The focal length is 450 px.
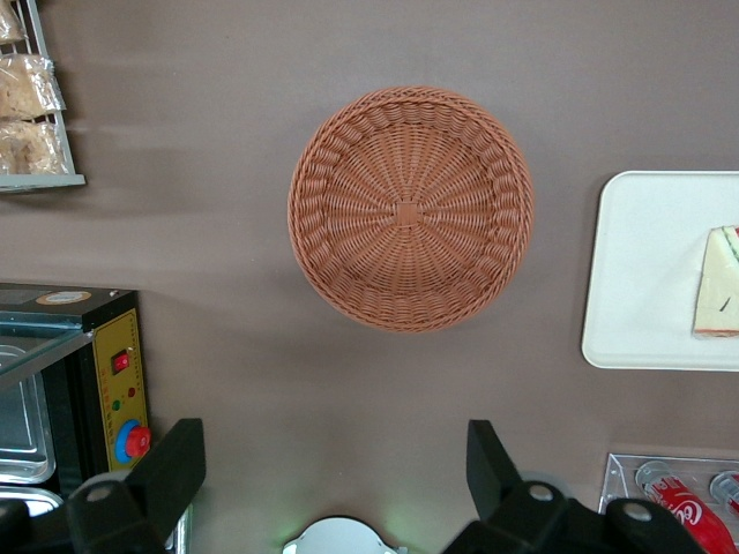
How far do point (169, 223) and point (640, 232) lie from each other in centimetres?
62.7

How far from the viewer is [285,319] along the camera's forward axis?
0.638m

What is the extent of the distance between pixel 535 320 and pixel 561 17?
375 mm

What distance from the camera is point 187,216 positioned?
0.609m

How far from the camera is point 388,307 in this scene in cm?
59.2

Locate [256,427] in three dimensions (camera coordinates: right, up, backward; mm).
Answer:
(-177, -222, -684)

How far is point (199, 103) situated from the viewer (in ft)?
1.873

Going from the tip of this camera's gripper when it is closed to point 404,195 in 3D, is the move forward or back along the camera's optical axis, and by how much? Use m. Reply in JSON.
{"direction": "forward", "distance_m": 0.408}

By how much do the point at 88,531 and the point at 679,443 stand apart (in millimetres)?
775

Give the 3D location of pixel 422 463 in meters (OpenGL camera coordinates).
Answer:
(0.075, -0.276, -0.683)

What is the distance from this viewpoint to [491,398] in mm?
649

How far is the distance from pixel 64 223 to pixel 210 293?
224 mm

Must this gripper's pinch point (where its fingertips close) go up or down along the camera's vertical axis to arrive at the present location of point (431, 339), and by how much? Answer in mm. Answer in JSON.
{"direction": "down", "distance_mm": 28}

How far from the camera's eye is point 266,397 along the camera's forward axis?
2.199 ft

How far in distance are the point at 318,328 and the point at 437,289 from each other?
0.178 m

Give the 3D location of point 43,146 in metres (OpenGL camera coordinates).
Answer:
(-0.414, 0.172, -0.560)

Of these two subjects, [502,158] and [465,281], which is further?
[465,281]

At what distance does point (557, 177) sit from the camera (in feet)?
1.862

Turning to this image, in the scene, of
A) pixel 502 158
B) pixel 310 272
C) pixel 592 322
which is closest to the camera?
pixel 502 158

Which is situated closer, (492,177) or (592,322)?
(492,177)

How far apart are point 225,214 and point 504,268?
372 millimetres

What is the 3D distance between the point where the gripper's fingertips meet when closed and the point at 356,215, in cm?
44.2

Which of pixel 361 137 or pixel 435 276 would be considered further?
pixel 435 276

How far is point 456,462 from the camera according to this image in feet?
2.226

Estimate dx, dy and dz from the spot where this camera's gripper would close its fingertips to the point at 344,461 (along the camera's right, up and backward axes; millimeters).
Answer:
(-31, -223, -526)

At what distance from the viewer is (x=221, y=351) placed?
2.153 feet

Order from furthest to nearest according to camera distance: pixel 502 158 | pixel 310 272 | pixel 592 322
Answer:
pixel 592 322
pixel 310 272
pixel 502 158
